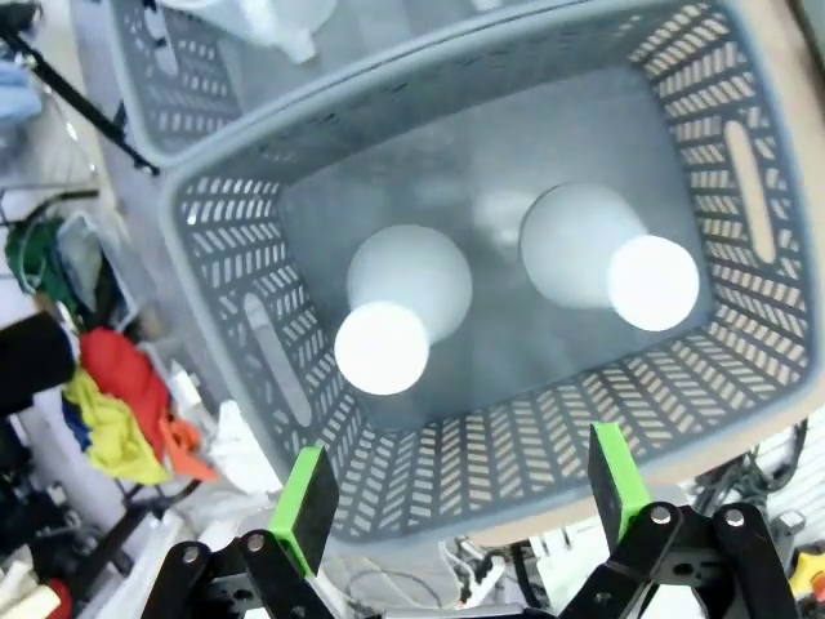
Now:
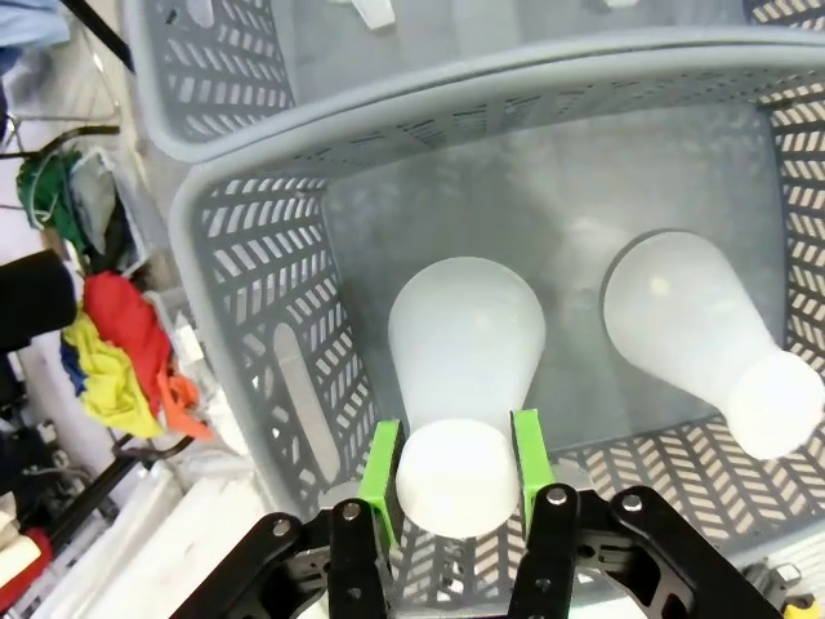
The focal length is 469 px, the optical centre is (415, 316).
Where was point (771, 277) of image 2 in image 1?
[677, 211]
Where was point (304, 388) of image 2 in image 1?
[274, 346]
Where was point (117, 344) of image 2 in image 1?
[117, 396]
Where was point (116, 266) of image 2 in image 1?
[108, 321]
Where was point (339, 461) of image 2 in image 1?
[311, 413]
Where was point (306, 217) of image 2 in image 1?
[265, 216]
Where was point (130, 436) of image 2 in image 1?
[139, 486]
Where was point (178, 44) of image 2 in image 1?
[154, 89]
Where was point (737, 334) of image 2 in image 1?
[613, 238]
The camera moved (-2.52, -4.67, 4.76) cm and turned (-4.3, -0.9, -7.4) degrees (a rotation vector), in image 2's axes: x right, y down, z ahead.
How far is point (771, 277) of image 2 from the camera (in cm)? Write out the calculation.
In image 1: (677, 211)
Lens distortion: too large to triangulate
Depth ≈ 23.6 cm
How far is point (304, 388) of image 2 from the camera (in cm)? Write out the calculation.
In image 1: (274, 346)
Lens distortion: small
Without the rotation = (274, 346) rotated by (4.3, 0.9, 7.4) degrees = (282, 293)
Disparity in y = 293 - 388 = -95 px
Pixels from centre = 293 - 316 = -23 px
Depth = (focal length × move down - pixels from centre × move ahead) / disparity = (469 × (-4.67) - (-23) × 4.76) / (-95) = (-2190.23 - (-109.48)) / (-95) = -2080.75 / (-95) = 21.9 cm
